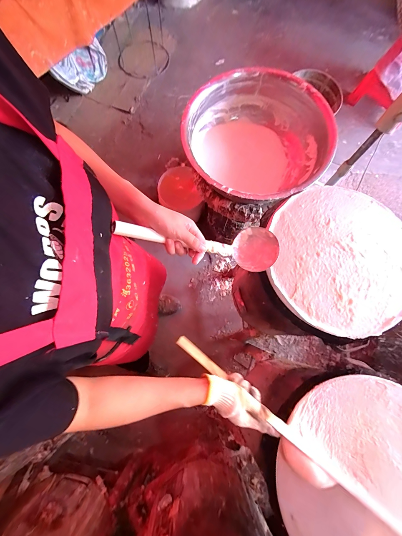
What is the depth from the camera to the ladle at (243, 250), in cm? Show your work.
Opposite edges: (112, 233), (277, 239)
Actual size parallel to the image plane ≈ 30.2 cm
Size in the image = √((277 - 112)² + (239 - 233)²) = 165 px
Focal length ≈ 240 px
Distance = focal length · actual size / size in the image = 240 · 30.2 / 165 = 43.9 cm
